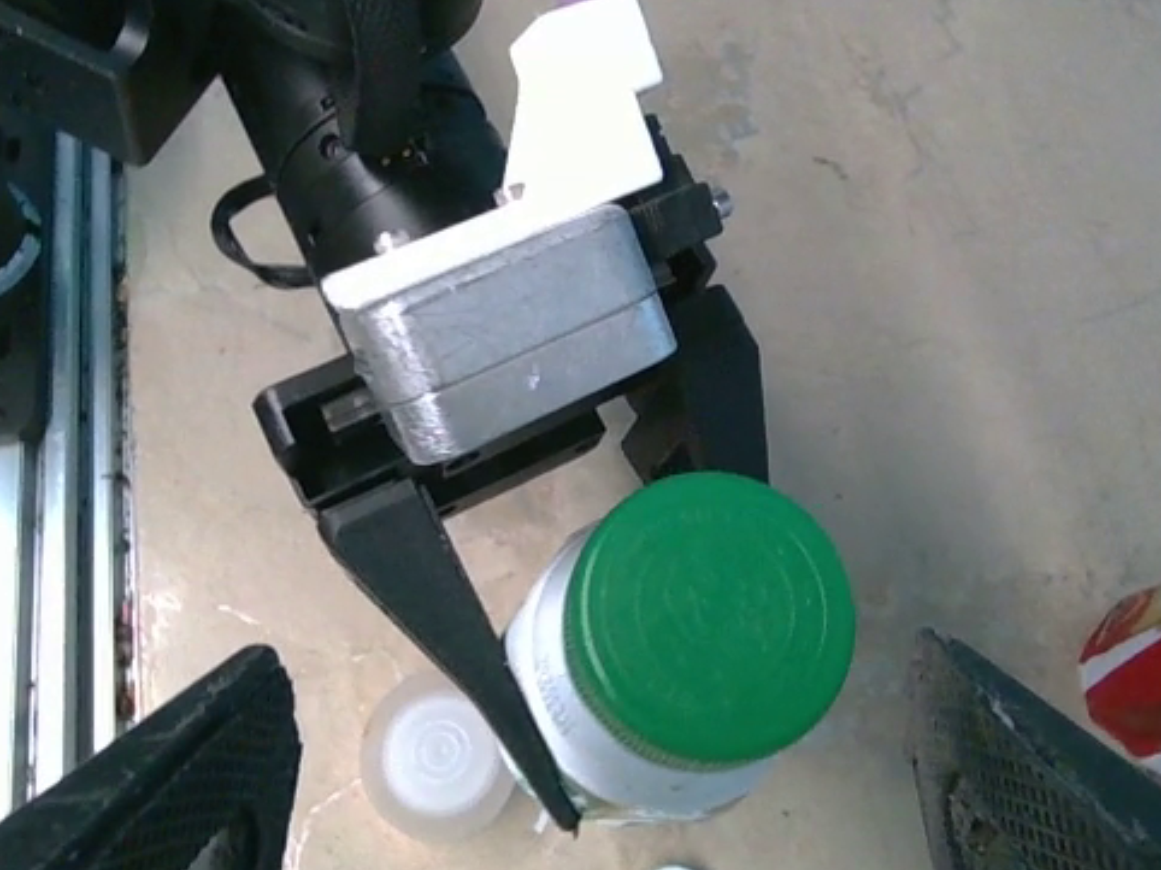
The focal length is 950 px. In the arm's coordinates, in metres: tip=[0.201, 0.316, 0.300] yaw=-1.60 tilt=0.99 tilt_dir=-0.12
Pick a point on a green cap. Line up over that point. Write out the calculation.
Green cap: pixel (711, 601)
Where the gripper would land: (530, 782)
Gap right in the image: about 0.019 m
Gap up in the image: about 0.016 m
Image right, in the arm's axes = (cos(yaw), sin(yaw)) = (cos(-1.60), sin(-1.60)) = (-0.029, -1.000)
Image up, in the arm's axes = (-sin(yaw), cos(yaw)) = (1.000, -0.029)
Move = gap right * image right + gap up * image up = 0.019 * (-0.029, -1.000) + 0.016 * (1.000, -0.029) = (0.015, -0.019) m
New position = tip + move = (0.201, 0.316) + (0.015, -0.019) = (0.216, 0.297) m
Length of the move = sqrt(0.015^2 + (-0.019)^2) = 0.024 m
Lined up before the move (within 0.02 m)? 0.024 >= 0.02, so no
